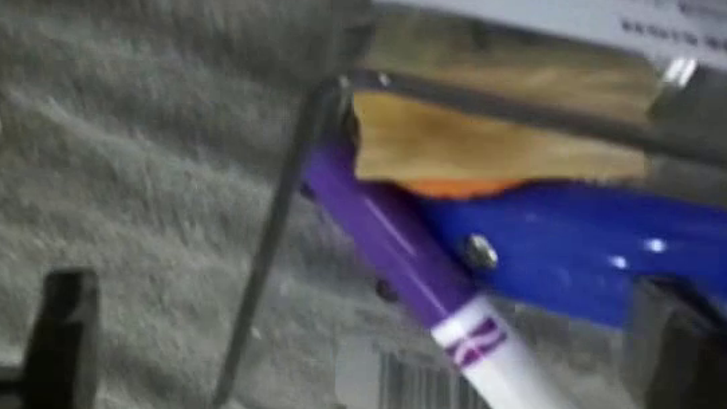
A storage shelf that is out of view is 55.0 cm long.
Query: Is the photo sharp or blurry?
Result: Blurry
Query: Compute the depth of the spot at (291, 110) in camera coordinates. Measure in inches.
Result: About 10.4 inches
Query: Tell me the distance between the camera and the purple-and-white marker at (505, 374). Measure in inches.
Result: About 8.2 inches
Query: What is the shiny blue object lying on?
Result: The shiny blue object is lying on a grey, streaky surface.
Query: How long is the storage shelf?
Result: 55.0 cm
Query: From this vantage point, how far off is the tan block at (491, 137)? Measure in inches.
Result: About 7.7 inches
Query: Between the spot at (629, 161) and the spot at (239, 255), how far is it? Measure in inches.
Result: About 5.4 inches
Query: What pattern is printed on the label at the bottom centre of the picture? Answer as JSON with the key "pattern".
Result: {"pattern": "barcode"}
